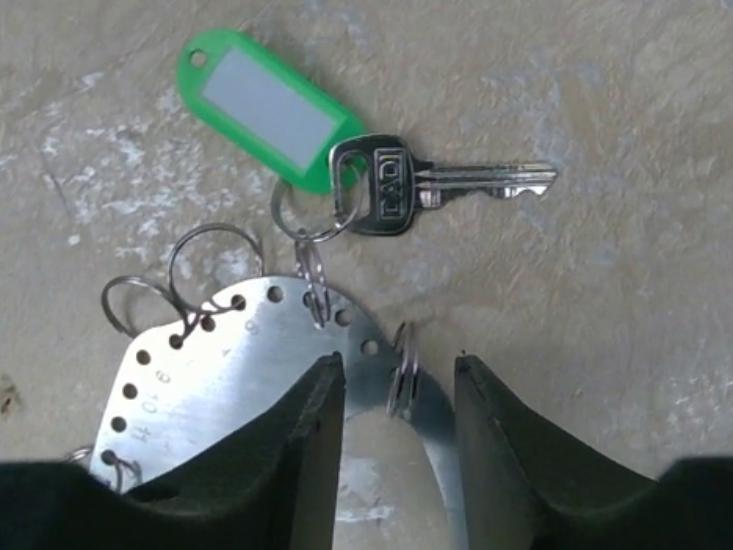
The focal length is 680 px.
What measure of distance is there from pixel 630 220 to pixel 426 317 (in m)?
0.055

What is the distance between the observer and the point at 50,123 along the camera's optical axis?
0.179 meters

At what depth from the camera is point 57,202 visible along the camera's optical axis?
0.181 m

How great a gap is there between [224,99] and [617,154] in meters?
0.094

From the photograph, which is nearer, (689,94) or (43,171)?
(689,94)

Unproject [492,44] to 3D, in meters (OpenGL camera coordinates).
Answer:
(0.031, 0.056, -0.161)

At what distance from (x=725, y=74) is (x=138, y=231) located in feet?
0.492

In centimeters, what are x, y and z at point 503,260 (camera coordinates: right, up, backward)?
(3.4, 0.4, -16.5)

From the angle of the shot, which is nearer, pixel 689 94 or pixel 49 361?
pixel 689 94

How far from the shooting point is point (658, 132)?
6.16 inches

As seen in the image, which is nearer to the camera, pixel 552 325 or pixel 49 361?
pixel 552 325

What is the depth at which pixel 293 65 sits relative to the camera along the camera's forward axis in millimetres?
168

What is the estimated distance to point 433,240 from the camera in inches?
6.57

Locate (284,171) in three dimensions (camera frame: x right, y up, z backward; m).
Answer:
(-0.019, 0.025, -0.164)

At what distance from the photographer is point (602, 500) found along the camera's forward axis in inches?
2.88

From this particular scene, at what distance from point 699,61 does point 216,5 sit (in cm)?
11.9

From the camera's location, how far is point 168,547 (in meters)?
0.048

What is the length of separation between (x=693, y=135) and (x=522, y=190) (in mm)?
42

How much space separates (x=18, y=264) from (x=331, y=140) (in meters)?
0.091

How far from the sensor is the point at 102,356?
18.3 cm

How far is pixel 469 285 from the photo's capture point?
0.547 feet
